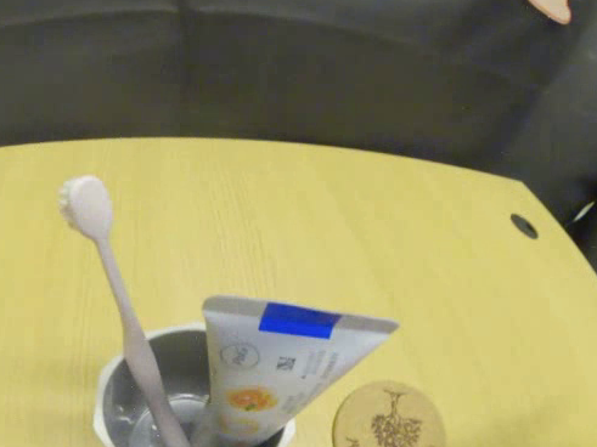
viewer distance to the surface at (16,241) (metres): 0.295
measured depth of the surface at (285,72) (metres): 0.548
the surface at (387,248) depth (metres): 0.418
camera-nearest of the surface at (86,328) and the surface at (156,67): surface at (86,328)
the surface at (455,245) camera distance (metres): 0.464
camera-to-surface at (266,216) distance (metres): 0.406
